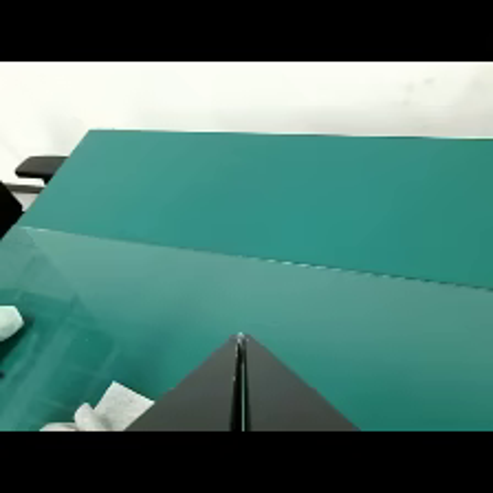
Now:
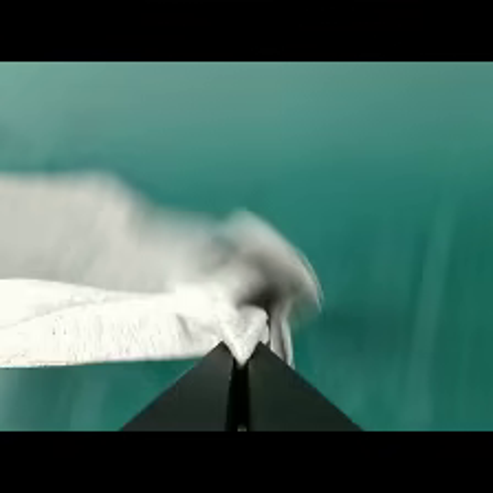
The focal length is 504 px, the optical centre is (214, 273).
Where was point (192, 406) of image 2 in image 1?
on the gripper
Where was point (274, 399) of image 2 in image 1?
on the gripper
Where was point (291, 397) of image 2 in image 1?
on the gripper
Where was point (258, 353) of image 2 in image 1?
on the gripper
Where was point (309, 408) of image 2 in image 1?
on the gripper
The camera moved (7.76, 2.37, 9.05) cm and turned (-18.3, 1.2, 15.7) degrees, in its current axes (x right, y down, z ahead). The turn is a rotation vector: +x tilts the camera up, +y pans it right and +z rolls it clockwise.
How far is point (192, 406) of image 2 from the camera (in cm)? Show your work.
Same point in image 1: it moves with the camera, so can't triangulate
Depth by eye ~ 11.4 cm
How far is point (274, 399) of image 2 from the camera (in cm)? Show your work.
Same point in image 1: it moves with the camera, so can't triangulate
Depth by eye ~ 11.7 cm
